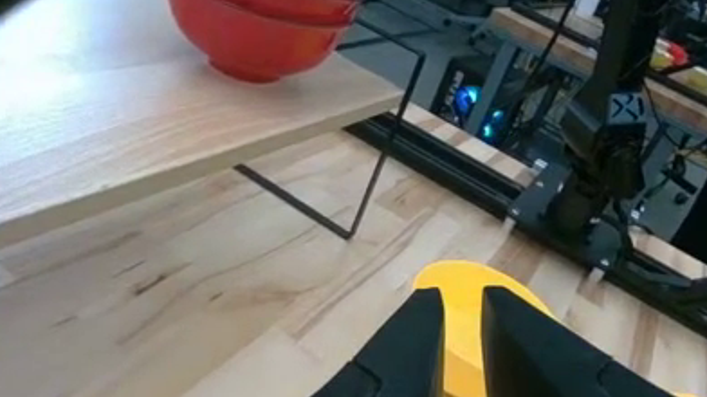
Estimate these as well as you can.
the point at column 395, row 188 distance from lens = 64.1 centimetres.
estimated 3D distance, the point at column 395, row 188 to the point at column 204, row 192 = 21.0 centimetres.
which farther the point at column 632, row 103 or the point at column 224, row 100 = The point at column 632, row 103.
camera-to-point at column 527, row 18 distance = 191.8 centimetres.
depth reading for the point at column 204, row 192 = 52.6 centimetres.
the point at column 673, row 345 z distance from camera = 54.4 centimetres.
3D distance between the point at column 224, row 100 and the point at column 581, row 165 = 40.0 centimetres.
